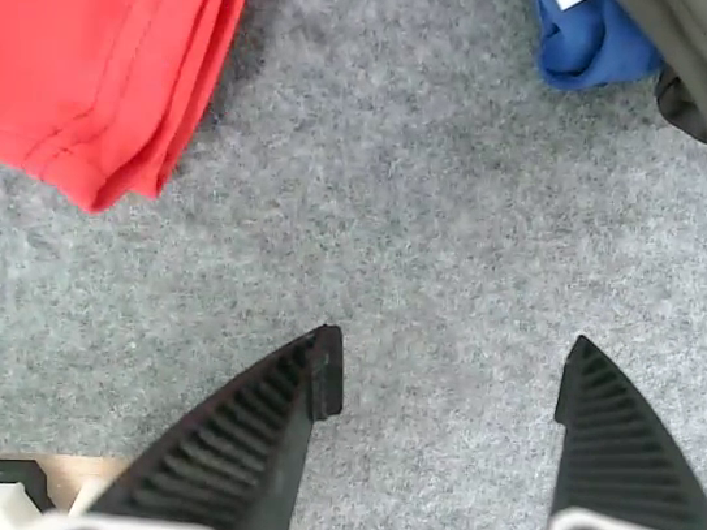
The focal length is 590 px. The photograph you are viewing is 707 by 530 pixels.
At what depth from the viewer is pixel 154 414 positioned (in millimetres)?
212

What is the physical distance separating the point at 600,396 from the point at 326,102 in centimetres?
12.5

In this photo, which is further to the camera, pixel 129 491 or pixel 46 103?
pixel 46 103

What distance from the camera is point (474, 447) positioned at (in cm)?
23.0

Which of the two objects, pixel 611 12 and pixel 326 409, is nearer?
pixel 326 409

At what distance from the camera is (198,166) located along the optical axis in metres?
0.191

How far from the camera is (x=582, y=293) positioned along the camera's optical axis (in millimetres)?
216

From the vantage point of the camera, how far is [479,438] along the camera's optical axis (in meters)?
0.229

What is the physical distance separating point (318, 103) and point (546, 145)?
79 millimetres

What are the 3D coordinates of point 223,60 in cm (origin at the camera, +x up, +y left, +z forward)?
(6.3, 4.0, 18.3)

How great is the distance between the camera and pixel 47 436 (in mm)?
211

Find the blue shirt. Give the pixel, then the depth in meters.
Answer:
(578,33), 0.159 meters

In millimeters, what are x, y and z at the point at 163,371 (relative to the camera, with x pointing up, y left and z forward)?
(-37, 66, 209)

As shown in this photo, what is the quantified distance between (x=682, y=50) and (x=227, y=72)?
12.9cm

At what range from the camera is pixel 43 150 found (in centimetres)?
17.7

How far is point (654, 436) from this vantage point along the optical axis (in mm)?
94

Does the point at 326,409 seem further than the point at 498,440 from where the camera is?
No

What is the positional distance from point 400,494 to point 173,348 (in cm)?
10.4
